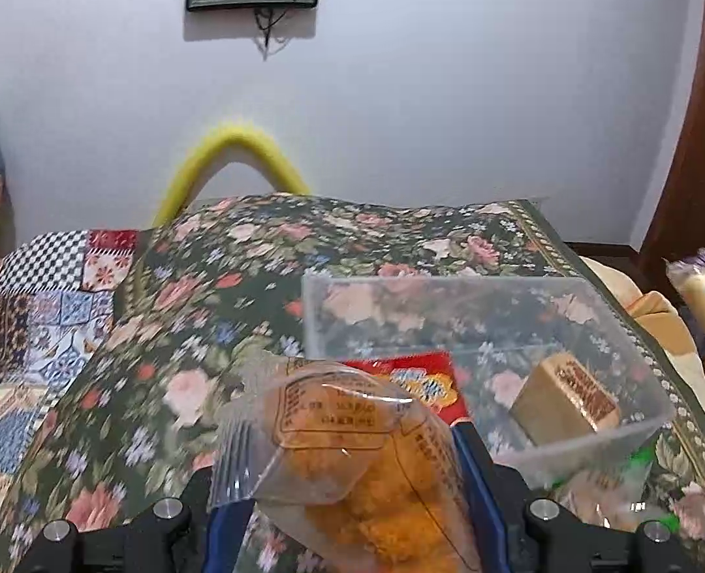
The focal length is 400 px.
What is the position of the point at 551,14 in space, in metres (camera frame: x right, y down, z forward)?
(0.765, -1.102, 1.168)

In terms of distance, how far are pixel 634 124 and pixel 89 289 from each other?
225.1 cm

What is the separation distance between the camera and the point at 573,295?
33.5cm

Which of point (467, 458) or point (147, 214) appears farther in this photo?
point (147, 214)

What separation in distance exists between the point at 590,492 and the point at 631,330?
302 millimetres

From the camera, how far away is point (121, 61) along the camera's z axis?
0.99 m

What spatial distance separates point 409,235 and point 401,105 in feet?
2.92

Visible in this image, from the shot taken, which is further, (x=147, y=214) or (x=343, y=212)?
(x=147, y=214)

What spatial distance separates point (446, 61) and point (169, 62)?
0.93m

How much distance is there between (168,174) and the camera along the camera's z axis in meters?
1.25

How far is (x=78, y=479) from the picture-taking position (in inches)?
8.84

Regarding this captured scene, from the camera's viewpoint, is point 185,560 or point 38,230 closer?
point 185,560

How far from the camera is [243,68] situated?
3.689 ft

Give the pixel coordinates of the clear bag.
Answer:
(358,480)

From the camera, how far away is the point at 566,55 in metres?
1.28

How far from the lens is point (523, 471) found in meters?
0.20

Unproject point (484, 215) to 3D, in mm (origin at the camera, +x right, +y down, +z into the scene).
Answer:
(212, -119, 623)

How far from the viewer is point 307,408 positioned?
9.4 centimetres
